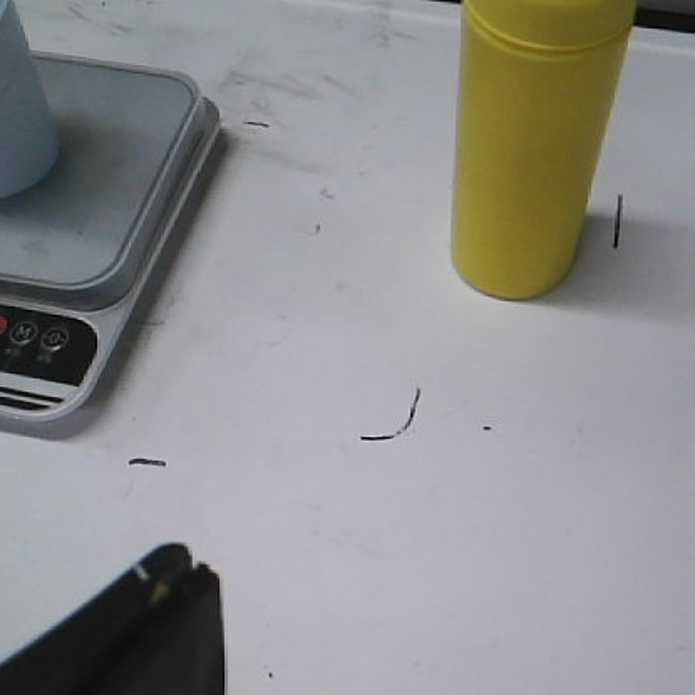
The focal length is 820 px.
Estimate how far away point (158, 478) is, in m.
0.357
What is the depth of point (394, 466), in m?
0.365
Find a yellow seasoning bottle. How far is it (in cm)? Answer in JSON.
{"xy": [541, 47], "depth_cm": 28.7}
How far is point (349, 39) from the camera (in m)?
0.518
